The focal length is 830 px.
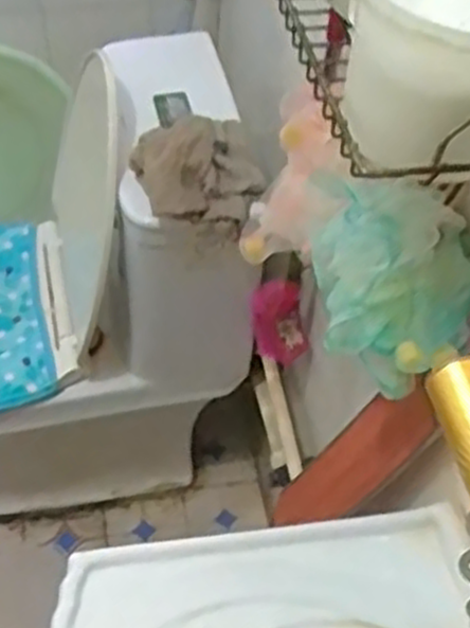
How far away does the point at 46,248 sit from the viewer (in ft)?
4.491

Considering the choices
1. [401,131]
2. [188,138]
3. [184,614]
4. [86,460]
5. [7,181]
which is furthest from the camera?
[7,181]

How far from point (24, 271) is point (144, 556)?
2.559 feet

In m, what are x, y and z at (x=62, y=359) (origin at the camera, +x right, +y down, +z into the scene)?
(-0.260, 0.069, 1.232)

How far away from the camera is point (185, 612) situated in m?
0.658

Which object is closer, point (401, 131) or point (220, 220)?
point (401, 131)

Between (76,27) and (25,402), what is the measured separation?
2.592ft

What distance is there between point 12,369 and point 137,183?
0.384m

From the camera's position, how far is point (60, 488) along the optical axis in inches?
59.69

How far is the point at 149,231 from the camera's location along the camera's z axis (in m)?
0.959

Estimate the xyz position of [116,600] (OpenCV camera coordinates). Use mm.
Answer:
(-95, 232, 655)

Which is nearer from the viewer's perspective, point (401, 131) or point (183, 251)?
point (401, 131)

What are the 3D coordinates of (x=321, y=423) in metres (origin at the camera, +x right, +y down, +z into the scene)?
(0.122, 0.157, 1.184)

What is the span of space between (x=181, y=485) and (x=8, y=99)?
0.803 meters

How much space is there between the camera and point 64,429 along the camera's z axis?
4.987 ft

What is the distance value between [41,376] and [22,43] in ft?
2.360

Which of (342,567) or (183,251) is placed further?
(183,251)

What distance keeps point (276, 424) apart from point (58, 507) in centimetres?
51.2

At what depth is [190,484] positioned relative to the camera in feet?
5.111

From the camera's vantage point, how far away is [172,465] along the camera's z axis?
60.22 inches

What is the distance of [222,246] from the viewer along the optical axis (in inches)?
39.85

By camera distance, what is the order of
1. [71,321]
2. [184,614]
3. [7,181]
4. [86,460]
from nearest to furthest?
[184,614], [71,321], [86,460], [7,181]

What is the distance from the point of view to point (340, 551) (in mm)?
689
